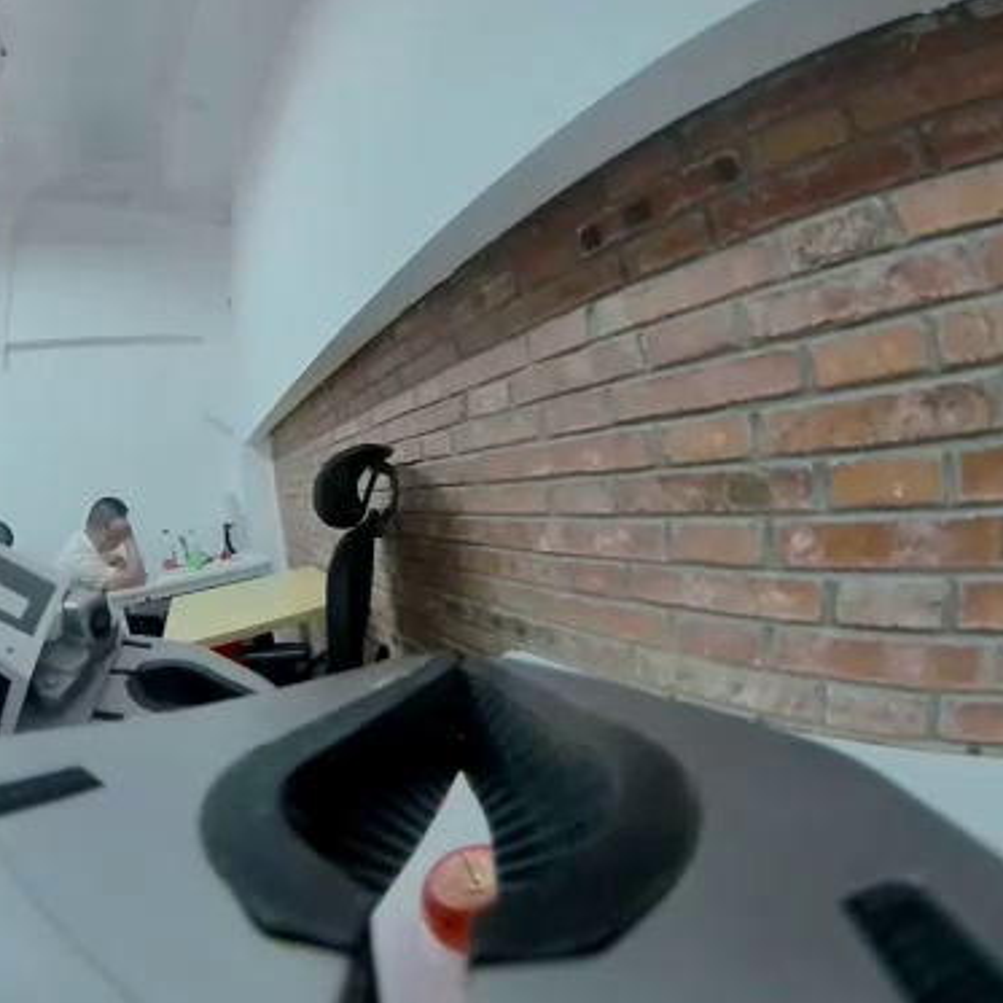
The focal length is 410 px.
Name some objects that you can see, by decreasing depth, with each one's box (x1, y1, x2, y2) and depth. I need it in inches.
- yellow table: [164, 567, 325, 645], 45.6 in
- black office chair: [239, 444, 398, 686], 28.0 in

